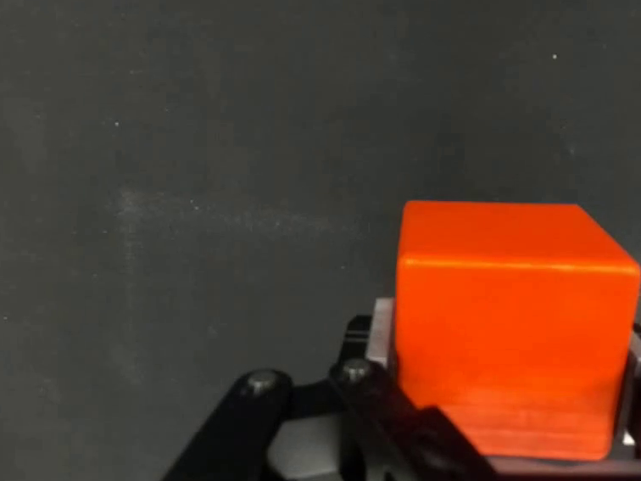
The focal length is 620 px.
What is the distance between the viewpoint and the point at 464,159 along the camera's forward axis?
19.5 centimetres

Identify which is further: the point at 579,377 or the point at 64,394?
the point at 64,394

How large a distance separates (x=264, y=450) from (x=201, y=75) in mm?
135

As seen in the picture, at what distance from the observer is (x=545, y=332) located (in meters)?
0.130

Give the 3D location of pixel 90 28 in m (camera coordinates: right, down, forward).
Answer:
(-0.071, -0.066, 0.205)

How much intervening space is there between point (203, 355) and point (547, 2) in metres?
0.169

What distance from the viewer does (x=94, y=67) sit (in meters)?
0.209

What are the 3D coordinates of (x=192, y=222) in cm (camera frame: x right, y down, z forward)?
(-4.4, -0.6, 22.1)

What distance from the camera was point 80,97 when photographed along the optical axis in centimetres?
21.3

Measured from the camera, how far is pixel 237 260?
0.223 meters

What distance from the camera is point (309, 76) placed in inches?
7.73

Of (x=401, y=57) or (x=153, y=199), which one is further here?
(x=153, y=199)

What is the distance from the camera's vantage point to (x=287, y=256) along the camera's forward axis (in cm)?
21.9

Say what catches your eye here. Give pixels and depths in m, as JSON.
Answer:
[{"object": "mat", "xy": [96, 126], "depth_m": 0.216}, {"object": "red cube", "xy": [520, 321], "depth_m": 0.131}]

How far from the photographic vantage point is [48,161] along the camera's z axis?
224 mm

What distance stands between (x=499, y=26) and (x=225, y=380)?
0.159 m

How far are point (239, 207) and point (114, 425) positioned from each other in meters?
0.112

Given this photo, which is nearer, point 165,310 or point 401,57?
point 401,57
